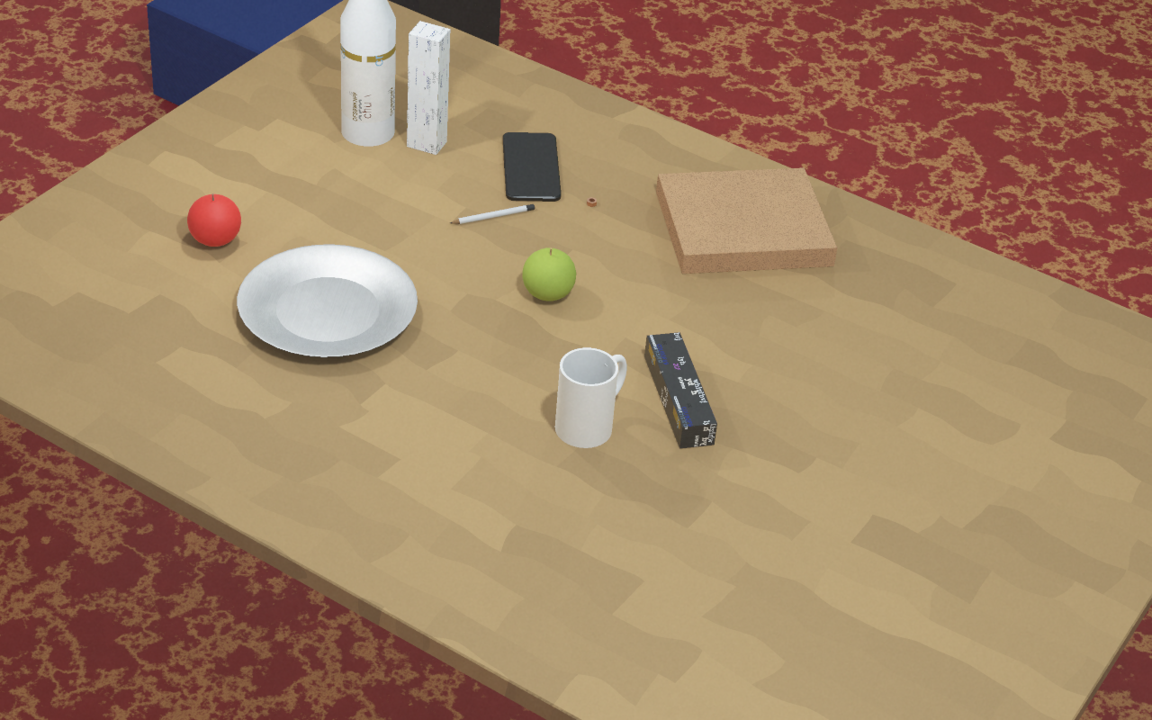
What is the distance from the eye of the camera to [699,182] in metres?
2.944

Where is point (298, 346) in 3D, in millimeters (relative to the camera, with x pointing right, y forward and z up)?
(-347, 2648, 16)

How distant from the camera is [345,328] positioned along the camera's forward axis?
2.697 metres

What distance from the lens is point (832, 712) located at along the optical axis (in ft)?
7.446

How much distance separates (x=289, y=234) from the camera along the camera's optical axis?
9.339 ft

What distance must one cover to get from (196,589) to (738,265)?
3.570ft

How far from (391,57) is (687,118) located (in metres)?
1.614

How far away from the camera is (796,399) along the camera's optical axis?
104.58 inches

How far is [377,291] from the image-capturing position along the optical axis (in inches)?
108.52

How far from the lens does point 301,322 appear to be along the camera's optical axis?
2.701 metres

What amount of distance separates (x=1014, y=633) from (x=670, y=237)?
2.588ft

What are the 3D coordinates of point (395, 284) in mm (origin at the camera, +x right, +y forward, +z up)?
(-235, 2756, 98)

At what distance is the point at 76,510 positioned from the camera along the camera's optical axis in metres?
3.479

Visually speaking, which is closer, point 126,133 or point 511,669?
point 511,669

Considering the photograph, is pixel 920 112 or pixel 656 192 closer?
pixel 656 192

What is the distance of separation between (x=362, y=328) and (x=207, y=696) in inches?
31.25

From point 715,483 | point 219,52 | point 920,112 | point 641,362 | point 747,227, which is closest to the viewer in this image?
point 715,483
